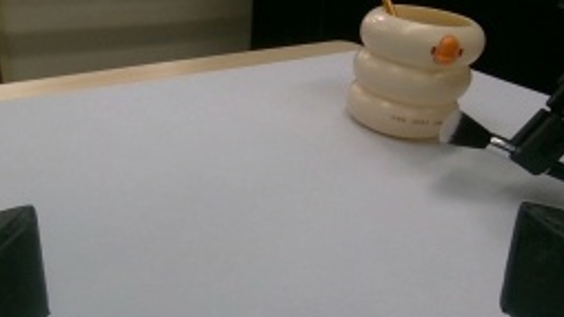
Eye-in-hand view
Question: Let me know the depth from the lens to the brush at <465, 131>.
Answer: roughly 34.5 centimeters

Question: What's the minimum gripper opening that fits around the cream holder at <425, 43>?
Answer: roughly 9.8 centimeters

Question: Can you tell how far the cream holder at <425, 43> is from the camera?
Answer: roughly 37.8 centimeters

